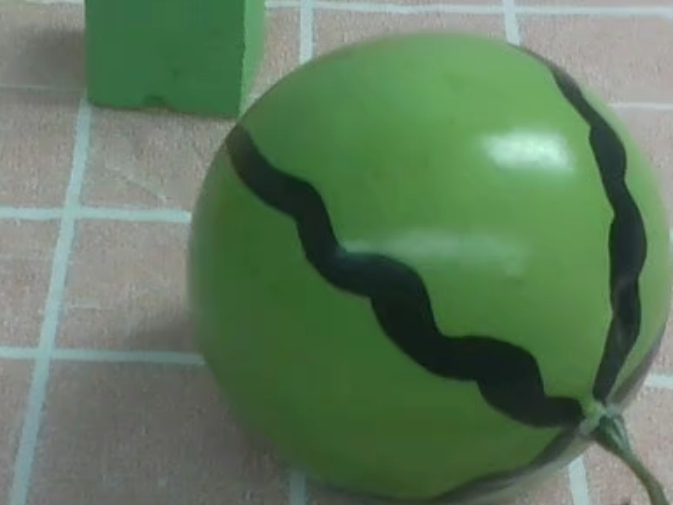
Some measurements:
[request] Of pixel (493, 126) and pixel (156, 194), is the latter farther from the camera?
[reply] Yes
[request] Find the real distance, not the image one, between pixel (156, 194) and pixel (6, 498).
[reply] The straight-line distance between pixel (156, 194) and pixel (6, 498) is 0.085m.
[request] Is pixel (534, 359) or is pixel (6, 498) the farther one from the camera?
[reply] In terms of distance to the camera, between pixel (534, 359) and pixel (6, 498) the larger belongs to pixel (6, 498).
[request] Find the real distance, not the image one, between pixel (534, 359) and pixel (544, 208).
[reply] Measured point to point, pixel (534, 359) and pixel (544, 208) are 0.021m apart.
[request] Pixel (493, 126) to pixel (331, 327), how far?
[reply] Pixel (493, 126) and pixel (331, 327) sit about 0.037m from each other.
